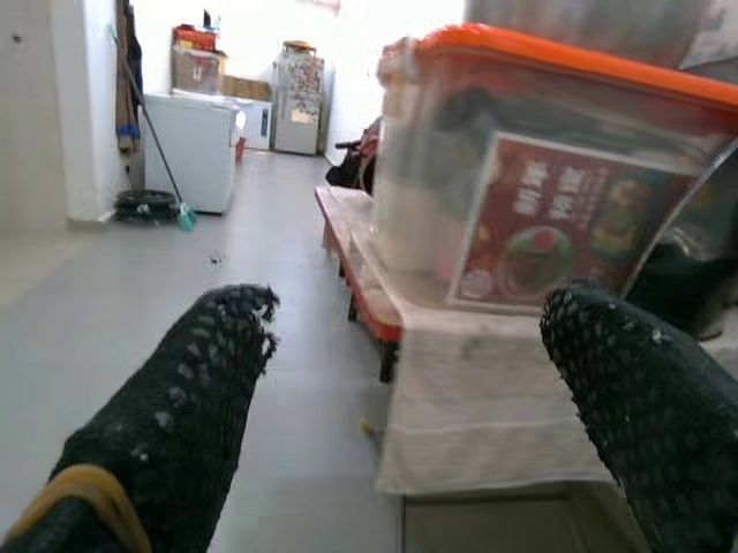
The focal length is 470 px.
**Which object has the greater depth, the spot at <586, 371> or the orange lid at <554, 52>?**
the orange lid at <554, 52>

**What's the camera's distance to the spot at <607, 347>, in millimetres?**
80 mm

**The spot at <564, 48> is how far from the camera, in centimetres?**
42.8 cm

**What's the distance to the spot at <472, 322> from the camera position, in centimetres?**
47.1 cm

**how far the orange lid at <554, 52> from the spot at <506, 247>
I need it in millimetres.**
187 mm

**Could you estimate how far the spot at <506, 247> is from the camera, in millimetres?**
485 mm

